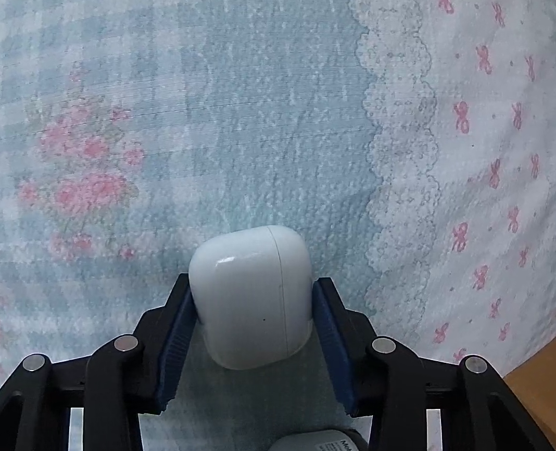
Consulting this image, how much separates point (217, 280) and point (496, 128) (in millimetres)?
139

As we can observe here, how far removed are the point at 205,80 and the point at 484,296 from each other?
171 millimetres

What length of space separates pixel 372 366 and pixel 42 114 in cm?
12.1

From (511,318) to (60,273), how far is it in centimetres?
24.5

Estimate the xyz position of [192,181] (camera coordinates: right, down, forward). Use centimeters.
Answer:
(-2.6, -1.4, 9.6)

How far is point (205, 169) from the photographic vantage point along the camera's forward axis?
0.096 metres

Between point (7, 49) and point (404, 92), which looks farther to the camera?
point (404, 92)

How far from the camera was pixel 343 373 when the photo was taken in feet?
0.253

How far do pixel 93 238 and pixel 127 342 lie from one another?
0.037 meters

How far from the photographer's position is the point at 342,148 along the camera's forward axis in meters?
0.105

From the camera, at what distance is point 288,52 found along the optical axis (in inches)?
3.61

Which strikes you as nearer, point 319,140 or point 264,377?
point 319,140

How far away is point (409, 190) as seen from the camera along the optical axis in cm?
11.7

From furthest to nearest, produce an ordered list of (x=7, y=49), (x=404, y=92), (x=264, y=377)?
1. (x=264, y=377)
2. (x=404, y=92)
3. (x=7, y=49)

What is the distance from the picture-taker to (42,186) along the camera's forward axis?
83mm

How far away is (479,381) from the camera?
0.205 ft

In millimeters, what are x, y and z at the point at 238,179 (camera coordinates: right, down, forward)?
(-12, -14, 99)

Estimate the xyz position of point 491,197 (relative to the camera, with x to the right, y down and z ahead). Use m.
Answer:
(0.104, -0.012, 0.130)

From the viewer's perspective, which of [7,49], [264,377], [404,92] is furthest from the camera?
[264,377]

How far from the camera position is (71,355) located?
0.100m

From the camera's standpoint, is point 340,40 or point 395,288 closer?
point 340,40

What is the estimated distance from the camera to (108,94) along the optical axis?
3.20 inches

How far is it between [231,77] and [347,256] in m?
0.074
